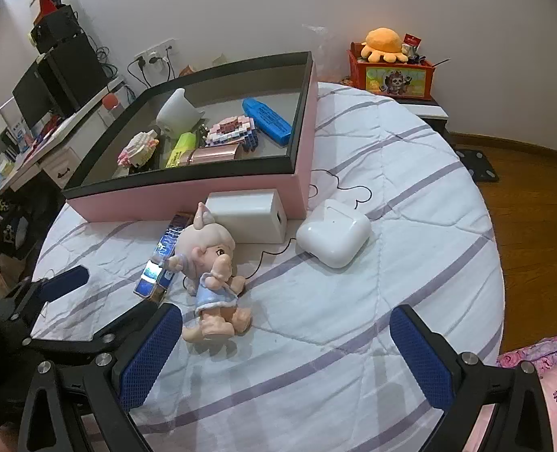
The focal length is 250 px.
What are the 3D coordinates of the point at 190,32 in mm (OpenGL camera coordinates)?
(-404, 888, -829)

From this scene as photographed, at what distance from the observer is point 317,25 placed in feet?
2.582

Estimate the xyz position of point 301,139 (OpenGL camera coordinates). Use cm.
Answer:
(1.6, 6.2, -17.1)

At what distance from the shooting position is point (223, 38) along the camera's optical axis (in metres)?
0.865

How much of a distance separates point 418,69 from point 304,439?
1.072 metres

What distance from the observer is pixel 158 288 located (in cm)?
17.0

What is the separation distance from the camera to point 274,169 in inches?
6.03

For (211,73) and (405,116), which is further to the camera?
(211,73)

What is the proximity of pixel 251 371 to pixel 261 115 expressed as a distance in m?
0.245

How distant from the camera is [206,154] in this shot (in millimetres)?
182

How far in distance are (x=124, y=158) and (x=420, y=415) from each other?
349 mm

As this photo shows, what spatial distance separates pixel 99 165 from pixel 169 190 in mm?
191

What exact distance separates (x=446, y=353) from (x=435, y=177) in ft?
0.547

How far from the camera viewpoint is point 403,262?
0.148 meters

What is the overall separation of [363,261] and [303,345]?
2.60 inches

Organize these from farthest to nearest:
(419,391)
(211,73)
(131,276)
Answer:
1. (211,73)
2. (131,276)
3. (419,391)

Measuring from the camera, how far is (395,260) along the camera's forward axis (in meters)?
0.151

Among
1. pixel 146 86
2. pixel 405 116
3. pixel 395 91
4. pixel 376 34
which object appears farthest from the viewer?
pixel 146 86

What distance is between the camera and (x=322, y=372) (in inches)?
4.77

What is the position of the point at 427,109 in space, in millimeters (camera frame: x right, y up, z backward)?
(568, 456, -760)

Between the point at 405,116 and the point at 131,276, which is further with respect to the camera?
the point at 405,116

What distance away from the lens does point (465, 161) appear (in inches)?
41.92

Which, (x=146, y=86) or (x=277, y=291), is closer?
(x=277, y=291)
